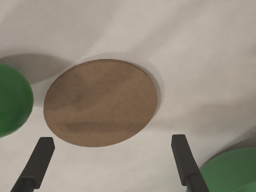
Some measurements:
Looking at this photo, what's the depth of pixel (255, 17), in centimeters? Answer: About 15.0 centimetres
Checking: how far is pixel (81, 142) from my camera right now, in centimeters? Answer: About 18.6 centimetres
Estimate how far from the lens the bowl seen at (231, 171) is. Report lengths in centimeters. Answer: About 20.8 centimetres
Give me the depth of the coaster seen at (100, 103). Report lengths in centimeters. Answer: About 16.2 centimetres
